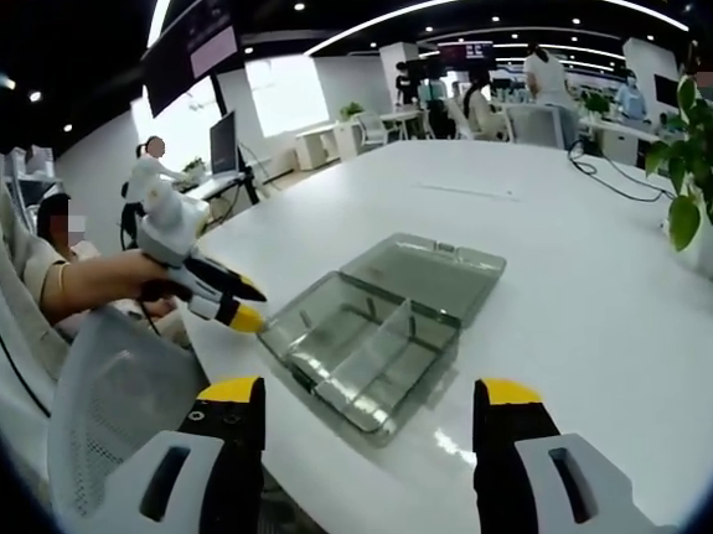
[request] How far would I have to move to get from pixel (535,248) to pixel (308,129) in a straight line in m? Answer in a sentence.
[reply] The distance separating pixel (535,248) and pixel (308,129) is roughly 5.373 meters.
[request] Straight-line distance, pixel (509,156) to pixel (502,218) in m? Answer in a sentence.
[reply] The segment joining pixel (509,156) and pixel (502,218) has a length of 0.471 meters.
[request] For pixel (308,129) and pixel (444,159), whose distance to the camera is larger? Answer in a sentence.
[reply] Looking at pixel (308,129) and pixel (444,159), the one further back is pixel (308,129).
